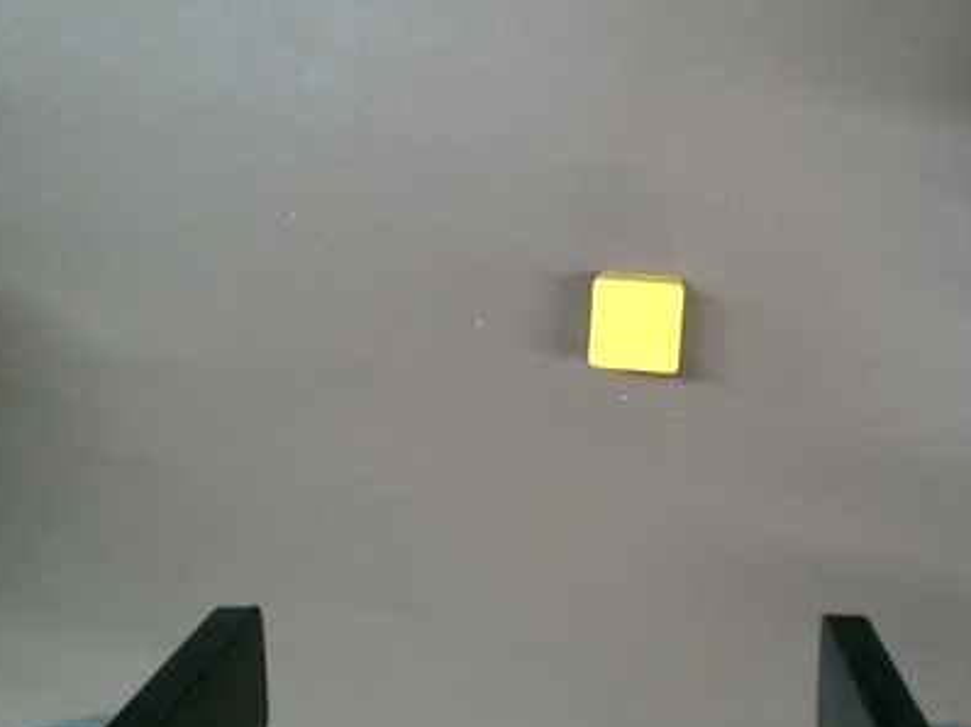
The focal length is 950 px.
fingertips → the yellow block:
36.2 centimetres
